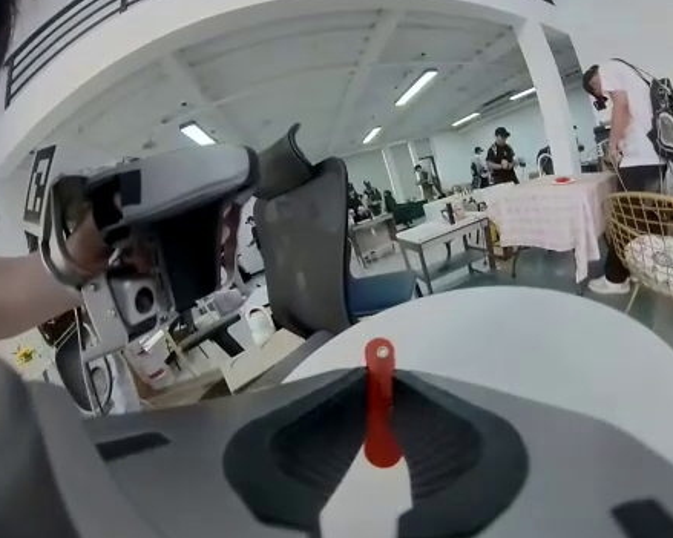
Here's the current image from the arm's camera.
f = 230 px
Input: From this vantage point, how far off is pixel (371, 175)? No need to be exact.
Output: Looks like 4.9 m.
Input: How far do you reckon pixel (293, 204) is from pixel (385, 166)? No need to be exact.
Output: roughly 4.8 m
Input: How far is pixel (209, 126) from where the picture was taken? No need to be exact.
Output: Estimated at 2.9 m.
